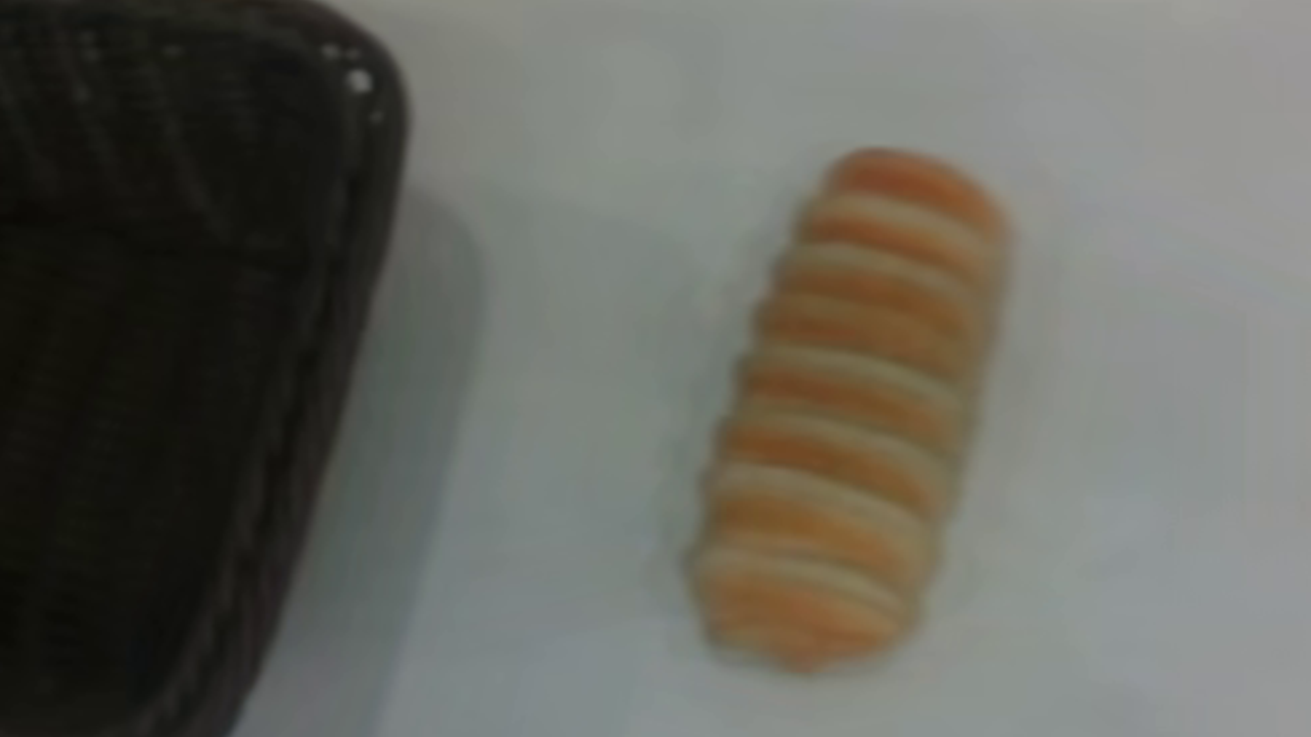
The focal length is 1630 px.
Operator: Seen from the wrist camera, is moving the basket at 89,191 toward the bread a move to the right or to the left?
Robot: right
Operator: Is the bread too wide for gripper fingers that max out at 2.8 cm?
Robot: Yes.
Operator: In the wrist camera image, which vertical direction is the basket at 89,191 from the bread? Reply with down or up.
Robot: up
